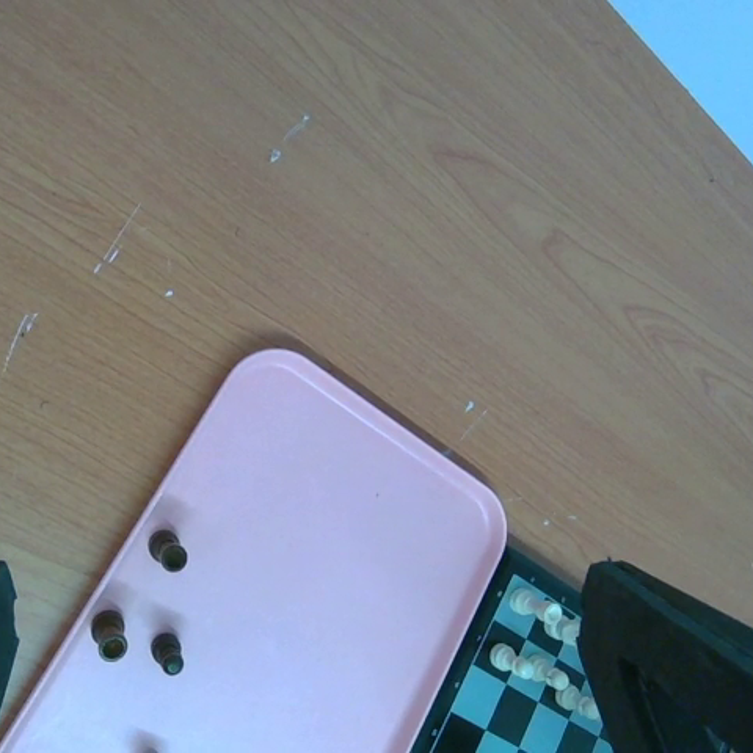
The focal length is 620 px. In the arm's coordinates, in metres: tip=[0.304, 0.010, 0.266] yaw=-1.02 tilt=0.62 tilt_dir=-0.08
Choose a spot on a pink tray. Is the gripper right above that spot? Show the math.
Pink tray: at (342, 545)
Spot straight below the gripper: (116, 468)
Offset right in the picture ≈ 0.133 m
Offset up in the picture ≈ -0.050 m
Picture right, in the arm's axes = (cos(yaw), sin(yaw)) = (cos(-1.02), sin(-1.02)) = (0.523, -0.852)
Picture up, in the arm's axes = (-sin(yaw), cos(yaw)) = (0.852, 0.523)
Move = offset right × picture right + offset up × picture up = 0.133 × (0.523, -0.852) + (-0.050) × (0.852, 0.523) = (0.027, -0.139) m
New position = tip + move = (0.304, 0.010) + (0.027, -0.139) = (0.331, -0.129) m
Distance to move = √(0.027² + (-0.139)²) = 0.142 m
Lined up (within 0.02 m)? 0.142 ≥ 0.02, so no
